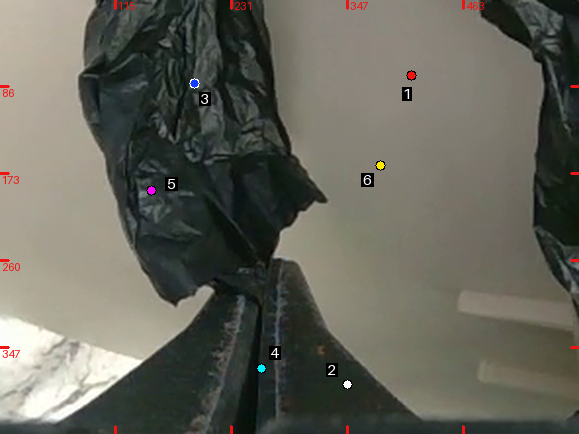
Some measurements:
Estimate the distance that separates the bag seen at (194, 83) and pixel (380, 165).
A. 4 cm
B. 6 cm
A

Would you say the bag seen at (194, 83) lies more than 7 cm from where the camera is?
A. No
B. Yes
B

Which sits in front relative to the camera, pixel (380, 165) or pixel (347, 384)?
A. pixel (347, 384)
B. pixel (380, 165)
A

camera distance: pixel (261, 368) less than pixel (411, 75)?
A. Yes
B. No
A

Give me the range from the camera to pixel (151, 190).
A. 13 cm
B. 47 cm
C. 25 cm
A

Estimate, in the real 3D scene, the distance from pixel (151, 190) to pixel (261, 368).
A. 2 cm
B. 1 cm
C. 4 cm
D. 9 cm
C

